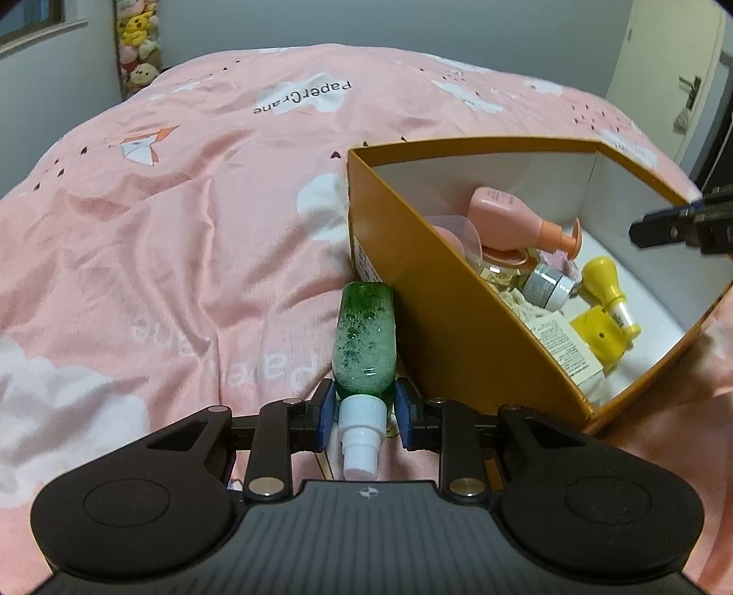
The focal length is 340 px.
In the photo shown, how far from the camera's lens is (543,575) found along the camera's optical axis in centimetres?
3.6

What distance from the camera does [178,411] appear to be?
0.560ft

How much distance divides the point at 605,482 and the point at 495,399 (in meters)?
0.073

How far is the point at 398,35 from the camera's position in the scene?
1.512 metres

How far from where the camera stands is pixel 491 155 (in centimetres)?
25.6

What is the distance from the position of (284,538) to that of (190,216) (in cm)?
28.0

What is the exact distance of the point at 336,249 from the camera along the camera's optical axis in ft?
0.873

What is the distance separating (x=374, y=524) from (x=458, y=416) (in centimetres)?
4.9

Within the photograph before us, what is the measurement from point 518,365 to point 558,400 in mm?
21

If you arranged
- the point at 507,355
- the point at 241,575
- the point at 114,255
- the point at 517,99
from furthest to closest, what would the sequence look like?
the point at 517,99
the point at 114,255
the point at 507,355
the point at 241,575

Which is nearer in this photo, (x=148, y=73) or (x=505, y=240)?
(x=505, y=240)

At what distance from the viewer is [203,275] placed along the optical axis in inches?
9.46

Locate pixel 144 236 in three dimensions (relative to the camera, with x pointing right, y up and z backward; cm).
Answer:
(-17.7, 5.5, -22.5)

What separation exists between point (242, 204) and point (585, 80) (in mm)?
2652

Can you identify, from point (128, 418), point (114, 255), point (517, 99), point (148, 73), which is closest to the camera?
point (128, 418)

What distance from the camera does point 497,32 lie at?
147.9 cm

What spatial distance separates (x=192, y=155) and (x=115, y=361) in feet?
0.826

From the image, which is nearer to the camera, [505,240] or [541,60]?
[505,240]

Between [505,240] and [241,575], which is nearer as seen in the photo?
[241,575]

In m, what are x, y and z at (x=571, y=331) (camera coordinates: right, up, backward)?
(0.144, -0.017, -0.212)

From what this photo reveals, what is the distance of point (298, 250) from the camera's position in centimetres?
25.8

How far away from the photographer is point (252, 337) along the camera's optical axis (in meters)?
0.219

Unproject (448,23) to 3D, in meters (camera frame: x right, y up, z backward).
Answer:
(0.470, 1.664, -1.452)
